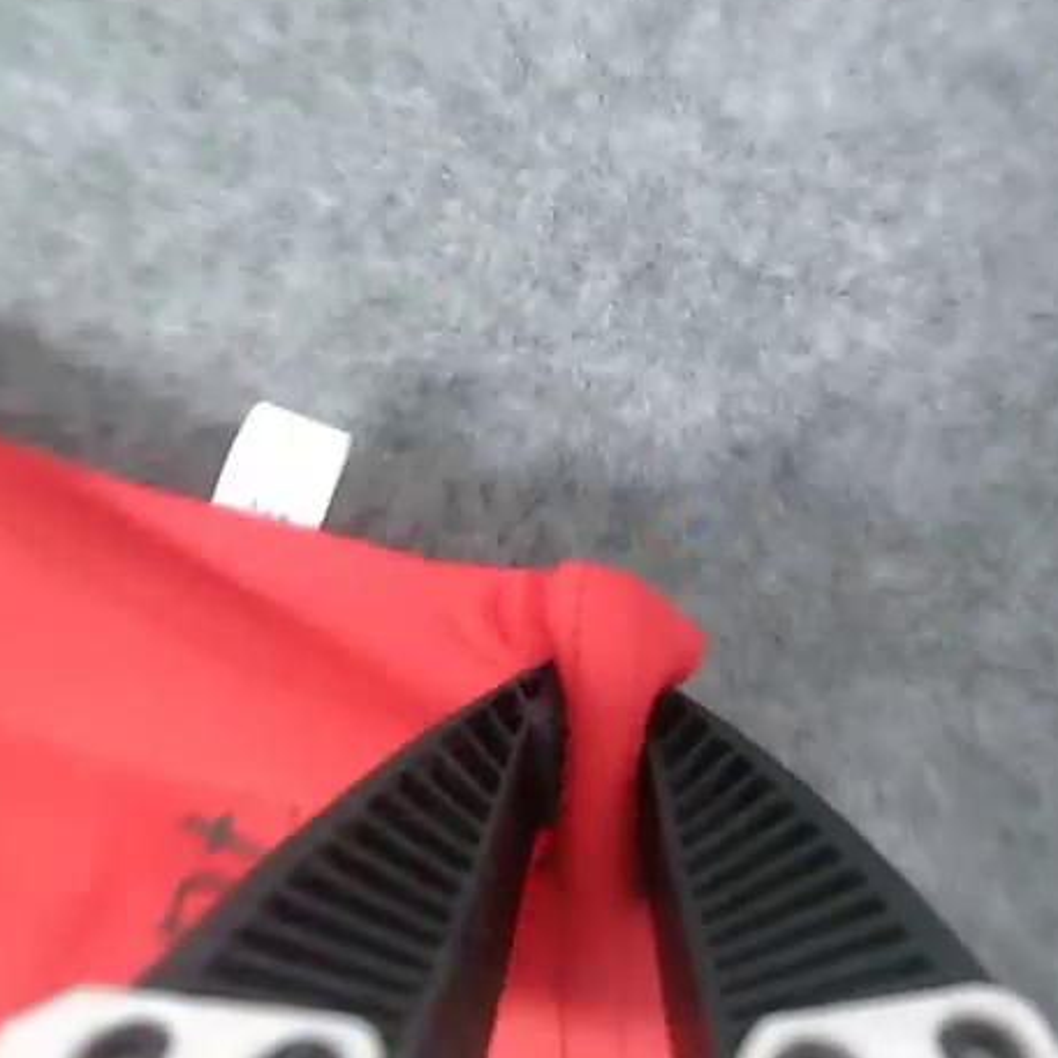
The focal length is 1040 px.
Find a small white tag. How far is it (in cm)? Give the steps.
Pixel: (283, 461)
Edge pixels: (231, 448), (334, 488)
Size in the image = √((334 - 231)² + (488 - 448)²) = 110 px
Physical size ≈ 1.7 cm
Distance = focal length × physical size / size in the image = 1040 × 1.7 / 110 = 16.1 cm
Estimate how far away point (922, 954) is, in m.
0.08
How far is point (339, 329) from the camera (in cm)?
16.6
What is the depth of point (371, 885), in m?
0.09
